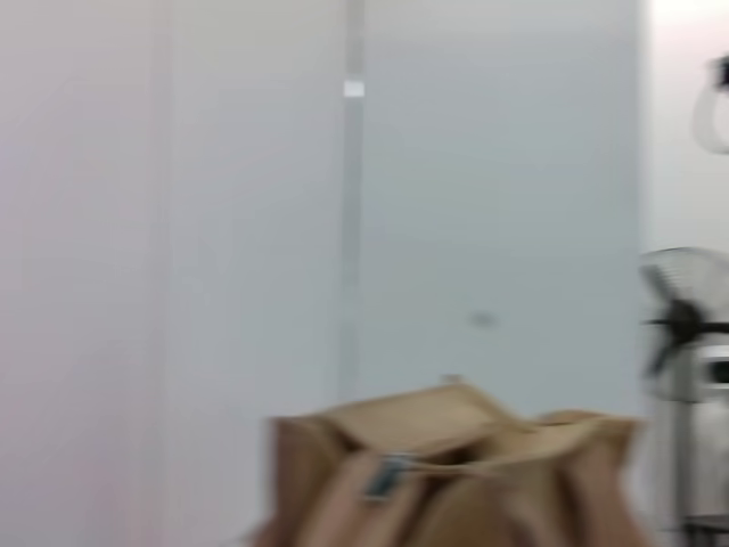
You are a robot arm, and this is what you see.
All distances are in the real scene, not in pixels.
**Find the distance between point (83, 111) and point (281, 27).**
Roughly 0.384 metres

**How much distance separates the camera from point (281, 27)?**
Roughly 0.913 metres

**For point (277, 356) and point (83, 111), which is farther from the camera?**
Point (277, 356)

